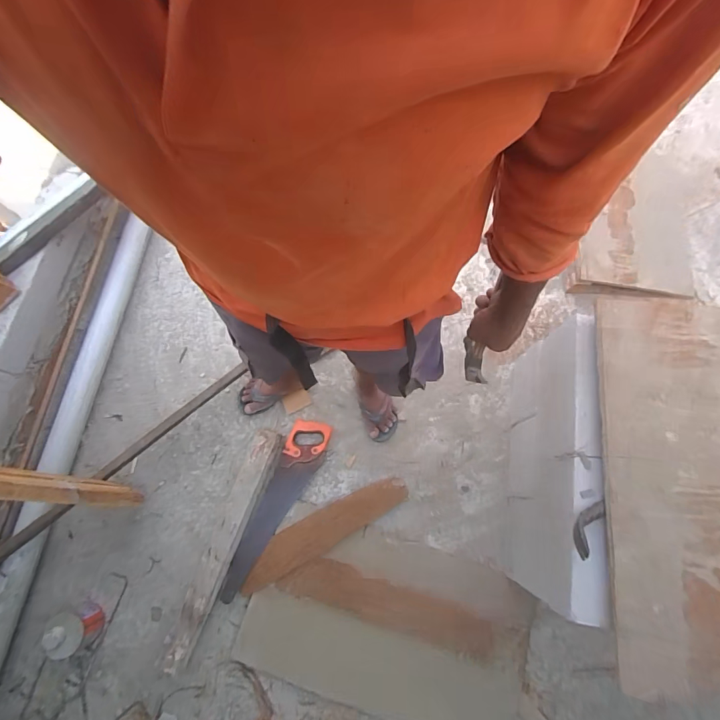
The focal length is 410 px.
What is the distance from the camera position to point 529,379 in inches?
43.14

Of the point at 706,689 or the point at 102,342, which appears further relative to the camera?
the point at 102,342

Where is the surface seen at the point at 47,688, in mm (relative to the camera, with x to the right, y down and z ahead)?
(-787, 826, 1028)

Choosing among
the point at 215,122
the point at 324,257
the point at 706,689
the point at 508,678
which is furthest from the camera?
the point at 508,678

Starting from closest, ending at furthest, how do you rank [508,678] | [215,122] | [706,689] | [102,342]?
[215,122] → [706,689] → [508,678] → [102,342]

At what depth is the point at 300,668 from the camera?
3.427 feet

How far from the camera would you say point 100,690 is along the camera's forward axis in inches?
40.53

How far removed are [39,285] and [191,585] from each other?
91.1 cm

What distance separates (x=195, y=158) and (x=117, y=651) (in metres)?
1.314

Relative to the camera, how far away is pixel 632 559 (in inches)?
28.37

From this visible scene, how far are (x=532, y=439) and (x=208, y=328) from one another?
3.234 feet

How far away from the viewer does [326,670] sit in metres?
1.049

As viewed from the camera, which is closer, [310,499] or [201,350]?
[310,499]

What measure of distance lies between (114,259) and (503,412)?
1279mm

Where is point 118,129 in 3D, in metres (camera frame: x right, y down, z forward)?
(-0.106, -0.102, 0.180)

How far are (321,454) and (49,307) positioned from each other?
2.886 ft

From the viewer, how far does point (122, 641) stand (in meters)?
1.045

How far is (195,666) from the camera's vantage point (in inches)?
40.76

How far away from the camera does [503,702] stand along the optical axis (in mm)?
1005

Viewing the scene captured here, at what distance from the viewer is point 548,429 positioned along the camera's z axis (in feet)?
3.008

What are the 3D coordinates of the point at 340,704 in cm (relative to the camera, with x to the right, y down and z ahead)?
(-4.7, 85.7, 101.8)

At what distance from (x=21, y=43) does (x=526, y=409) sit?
112.1 cm
